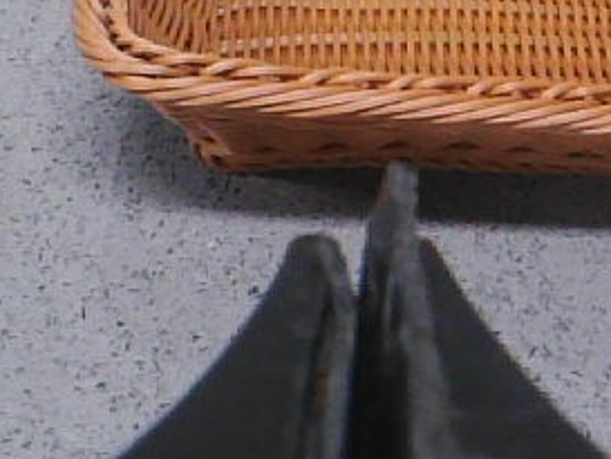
The distance of the surface at x=267, y=5 from the surface at x=301, y=272 is about 29.9 centimeters.
The z-distance from the camera to the surface at x=301, y=272 is 11.3 centimeters.
Looking at the surface at x=267, y=5 and the surface at x=254, y=428, what sits nearer the lens is the surface at x=254, y=428.
The surface at x=594, y=72 appears at a camera distance of 37.9 centimeters.
From the camera's viewpoint, the farther of the surface at x=446, y=294 and the surface at x=377, y=14 is the surface at x=377, y=14.
Relative to the camera, the surface at x=117, y=68 sits at a depth of 29.4 centimeters.
A straight line from the surface at x=594, y=72 to the surface at x=254, y=428 would be 32.3 centimeters long.
